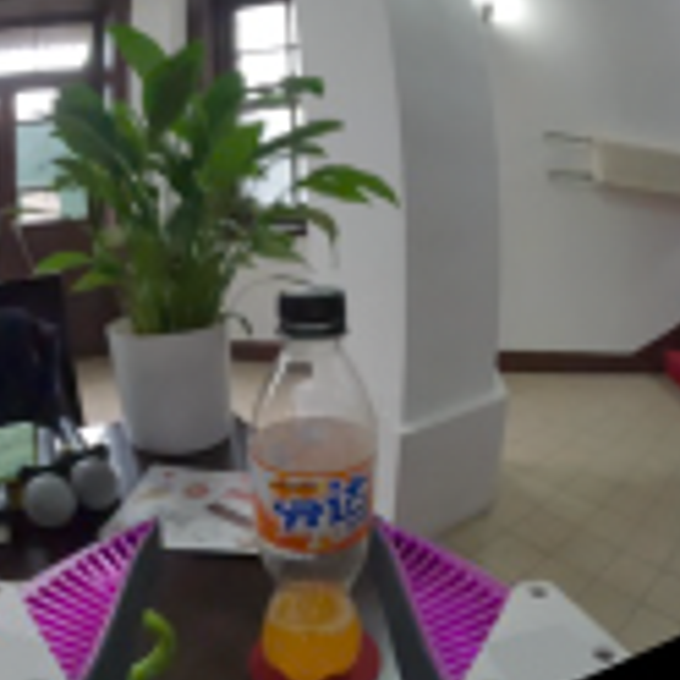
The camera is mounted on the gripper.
3D distance between the white square pillar near (403, 112) and the broad-leaved green plant near (183, 194) (mm) ... 727
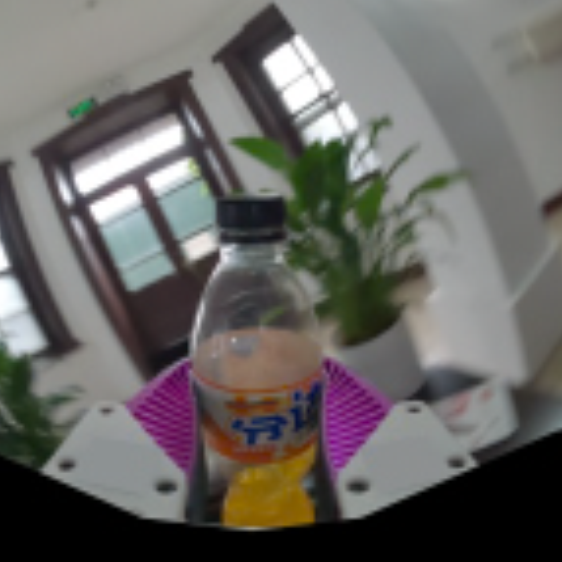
3D distance between the spot at (493, 453) and the leafy potted plant near (363, 222) (mm) ... 418
